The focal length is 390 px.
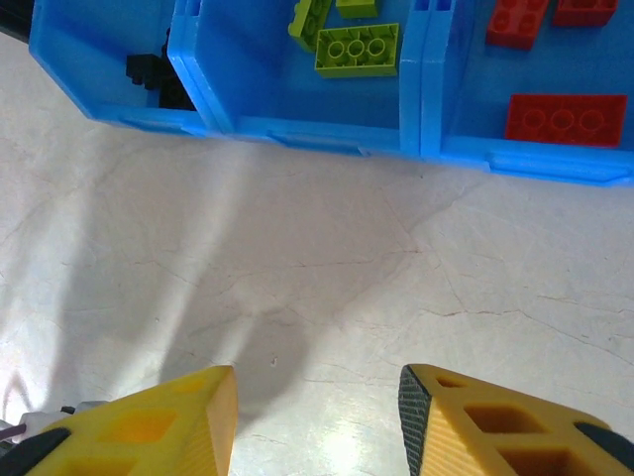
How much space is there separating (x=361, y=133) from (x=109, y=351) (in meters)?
0.357

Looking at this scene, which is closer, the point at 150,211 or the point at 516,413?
the point at 516,413

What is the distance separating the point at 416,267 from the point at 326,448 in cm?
17.3

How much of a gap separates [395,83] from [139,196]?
0.914 ft

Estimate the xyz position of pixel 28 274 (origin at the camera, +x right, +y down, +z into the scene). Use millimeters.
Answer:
(-347, 42, 471)

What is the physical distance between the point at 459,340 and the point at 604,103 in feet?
0.599

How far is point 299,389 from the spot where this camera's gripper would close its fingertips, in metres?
0.264

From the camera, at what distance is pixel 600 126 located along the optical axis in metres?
0.237

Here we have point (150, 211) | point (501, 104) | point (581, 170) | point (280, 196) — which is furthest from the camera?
point (150, 211)

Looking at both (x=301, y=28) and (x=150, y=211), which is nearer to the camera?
(x=301, y=28)

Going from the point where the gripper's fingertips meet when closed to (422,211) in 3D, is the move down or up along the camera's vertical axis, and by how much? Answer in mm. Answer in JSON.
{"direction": "up", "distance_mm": 57}

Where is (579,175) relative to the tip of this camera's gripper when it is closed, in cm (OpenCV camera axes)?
(15.8, -7.4, 13.8)

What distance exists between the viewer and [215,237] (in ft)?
1.219

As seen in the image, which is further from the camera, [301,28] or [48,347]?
[48,347]

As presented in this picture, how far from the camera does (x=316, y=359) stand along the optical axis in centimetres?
33.4

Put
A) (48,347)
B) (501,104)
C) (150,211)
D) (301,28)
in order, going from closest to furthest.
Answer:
(501,104)
(301,28)
(150,211)
(48,347)

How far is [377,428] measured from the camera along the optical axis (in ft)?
1.031

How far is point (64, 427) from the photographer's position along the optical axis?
0.064 m

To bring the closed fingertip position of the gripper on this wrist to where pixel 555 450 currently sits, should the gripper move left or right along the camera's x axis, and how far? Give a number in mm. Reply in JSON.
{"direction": "right", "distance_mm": 35}

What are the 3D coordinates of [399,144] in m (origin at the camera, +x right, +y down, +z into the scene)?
(0.056, -0.061, 0.251)

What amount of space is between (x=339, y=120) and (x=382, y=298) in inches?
5.95

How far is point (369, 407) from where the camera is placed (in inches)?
12.47

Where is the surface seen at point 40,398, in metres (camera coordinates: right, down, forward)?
(-0.327, 0.190, 0.462)

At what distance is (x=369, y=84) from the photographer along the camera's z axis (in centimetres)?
31.6

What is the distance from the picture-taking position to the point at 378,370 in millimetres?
314

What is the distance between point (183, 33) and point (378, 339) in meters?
0.262

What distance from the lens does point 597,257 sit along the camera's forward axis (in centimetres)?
26.0
